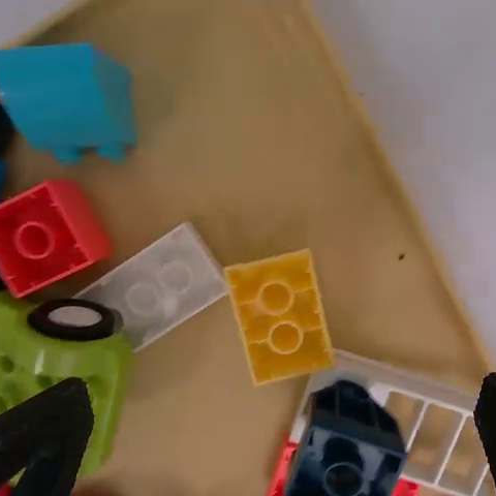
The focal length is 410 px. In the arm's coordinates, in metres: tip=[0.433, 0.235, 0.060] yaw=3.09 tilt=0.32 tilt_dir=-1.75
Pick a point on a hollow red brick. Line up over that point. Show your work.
Hollow red brick: at (42, 238)
Spot straight below the gripper: (279, 325)
Error right in the picture ≈ -0.086 m
Error up in the picture ≈ 0.033 m
Picture right, in the arm's axes = (cos(yaw), sin(yaw)) = (cos(3.09), sin(3.09)) = (-0.999, 0.052)
Picture up, in the arm's axes = (-sin(yaw), cos(yaw)) = (-0.052, -0.999)
Move = error right × picture right + error up × picture up = -0.086 × (-0.999, 0.052) + 0.033 × (-0.052, -0.999) = (0.084, -0.037) m
New position = tip + move = (0.433, 0.235) + (0.084, -0.037) = (0.517, 0.198) m
Length of the move = √(0.084² + (-0.037)²) = 0.092 m
Lined up before the move (within 0.02 m)? 0.092 ≥ 0.02, so no
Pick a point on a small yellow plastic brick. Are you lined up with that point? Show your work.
Small yellow plastic brick: at (280, 316)
Spot straight below the gripper: (279, 325)
Error right in the picture ≈ 0.001 m
Error up in the picture ≈ 0.002 m
Picture right, in the arm's axes = (cos(yaw), sin(yaw)) = (cos(3.09), sin(3.09)) = (-0.999, 0.052)
Picture up, in the arm's axes = (-sin(yaw), cos(yaw)) = (-0.052, -0.999)
Move = error right × picture right + error up × picture up = 0.001 × (-0.999, 0.052) + 0.002 × (-0.052, -0.999) = (-0.001, -0.002) m
New position = tip + move = (0.433, 0.235) + (-0.001, -0.002) = (0.432, 0.233) m
Length of the move = √((-0.001)² + (-0.002)²) = 0.002 m
Lined up (within 0.02 m)? 0.002 < 0.02, so yes
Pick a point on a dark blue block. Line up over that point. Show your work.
Dark blue block: at (345, 448)
Spot straight below the gripper: (279, 325)
Error right in the picture ≈ 0.021 m
Error up in the picture ≈ -0.035 m
Picture right, in the arm's axes = (cos(yaw), sin(yaw)) = (cos(3.09), sin(3.09)) = (-0.999, 0.052)
Picture up, in the arm's axes = (-sin(yaw), cos(yaw)) = (-0.052, -0.999)
Move = error right × picture right + error up × picture up = 0.021 × (-0.999, 0.052) + (-0.035) × (-0.052, -0.999) = (-0.019, 0.036) m
New position = tip + move = (0.433, 0.235) + (-0.019, 0.036) = (0.414, 0.271) m
Length of the move = √((-0.019)² + 0.036²) = 0.041 m
Lined up before the move (within 0.02 m)? 0.041 ≥ 0.02, so no
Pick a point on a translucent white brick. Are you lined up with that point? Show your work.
Translucent white brick: at (158, 283)
Spot straight below the gripper: (279, 325)
Error right in the picture ≈ -0.046 m
Error up in the picture ≈ 0.014 m
Picture right, in the arm's axes = (cos(yaw), sin(yaw)) = (cos(3.09), sin(3.09)) = (-0.999, 0.052)
Picture up, in the arm's axes = (-sin(yaw), cos(yaw)) = (-0.052, -0.999)
Move = error right × picture right + error up × picture up = -0.046 × (-0.999, 0.052) + 0.014 × (-0.052, -0.999) = (0.045, -0.016) m
New position = tip + move = (0.433, 0.235) + (0.045, -0.016) = (0.478, 0.219) m
Length of the move = √(0.045² + (-0.016)²) = 0.048 m
Lined up (within 0.02 m)? 0.048 ≥ 0.02, so no
